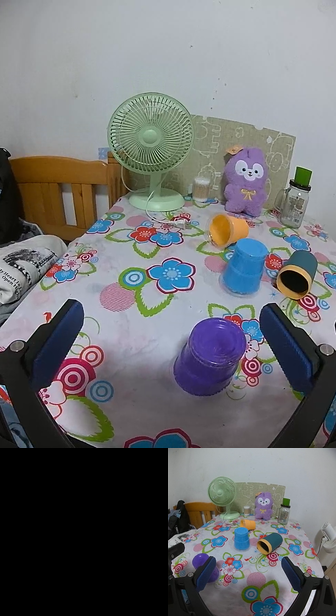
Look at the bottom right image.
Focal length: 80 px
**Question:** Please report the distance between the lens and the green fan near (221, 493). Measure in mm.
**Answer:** 467 mm

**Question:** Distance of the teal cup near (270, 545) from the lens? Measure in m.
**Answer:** 0.286 m

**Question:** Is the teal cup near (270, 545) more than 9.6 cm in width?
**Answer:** No

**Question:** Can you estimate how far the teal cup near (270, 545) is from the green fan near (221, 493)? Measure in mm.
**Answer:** 436 mm

